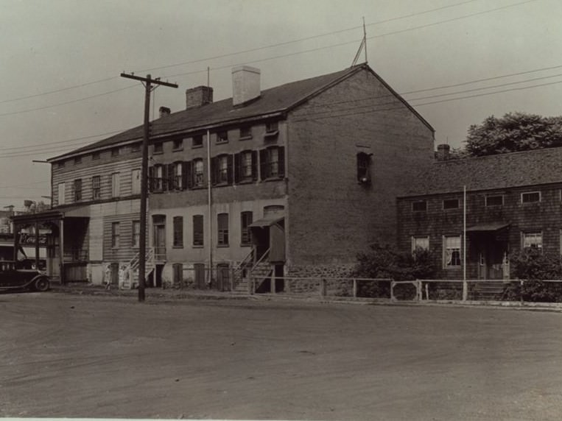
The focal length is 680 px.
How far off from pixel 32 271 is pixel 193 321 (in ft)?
60.4

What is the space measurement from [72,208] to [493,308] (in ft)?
102

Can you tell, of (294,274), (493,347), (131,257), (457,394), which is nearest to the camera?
(457,394)

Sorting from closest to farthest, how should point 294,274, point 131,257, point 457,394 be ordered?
1. point 457,394
2. point 294,274
3. point 131,257

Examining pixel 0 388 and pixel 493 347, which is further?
pixel 493 347

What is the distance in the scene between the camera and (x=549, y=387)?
8785mm

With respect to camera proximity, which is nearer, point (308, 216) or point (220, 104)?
point (308, 216)

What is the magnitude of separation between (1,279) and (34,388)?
24.6 meters

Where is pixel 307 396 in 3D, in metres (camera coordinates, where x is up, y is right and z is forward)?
(-2.25, 0.32, 8.20)

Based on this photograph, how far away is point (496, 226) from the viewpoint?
98.4 feet

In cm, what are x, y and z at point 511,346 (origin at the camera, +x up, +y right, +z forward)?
(-244, 414, 1230)

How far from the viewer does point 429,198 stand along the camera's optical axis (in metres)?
33.2

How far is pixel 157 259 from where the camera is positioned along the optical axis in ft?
126

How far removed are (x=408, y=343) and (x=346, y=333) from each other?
2006mm

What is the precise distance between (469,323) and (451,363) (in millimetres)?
6211

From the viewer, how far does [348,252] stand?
3354 centimetres

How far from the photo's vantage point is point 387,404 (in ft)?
25.6

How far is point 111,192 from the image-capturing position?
42.0 metres

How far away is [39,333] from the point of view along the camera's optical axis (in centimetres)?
1463

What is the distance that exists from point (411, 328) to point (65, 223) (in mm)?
33885

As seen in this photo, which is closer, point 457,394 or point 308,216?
point 457,394

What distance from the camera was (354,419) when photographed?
7367mm

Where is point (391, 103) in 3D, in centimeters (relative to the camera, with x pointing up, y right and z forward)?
(574, 591, 3644)
